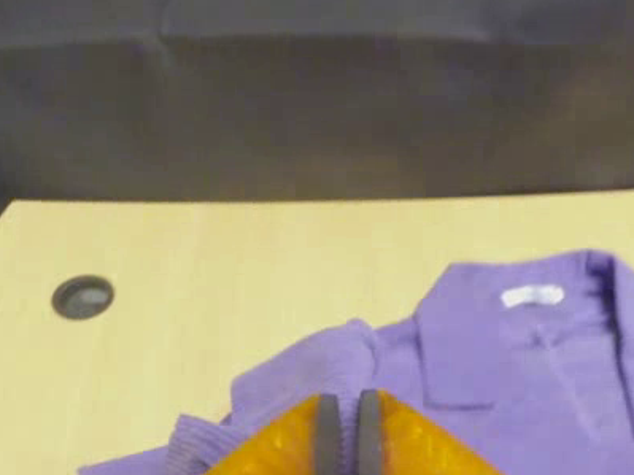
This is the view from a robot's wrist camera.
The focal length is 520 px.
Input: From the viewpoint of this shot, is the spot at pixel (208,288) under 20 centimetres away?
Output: no
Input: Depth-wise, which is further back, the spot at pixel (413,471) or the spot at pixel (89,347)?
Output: spot at pixel (89,347)
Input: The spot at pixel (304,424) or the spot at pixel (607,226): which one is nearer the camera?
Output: spot at pixel (304,424)
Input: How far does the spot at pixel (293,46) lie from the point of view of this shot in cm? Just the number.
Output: 42.6
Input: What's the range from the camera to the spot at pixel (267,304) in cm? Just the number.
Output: 40.4
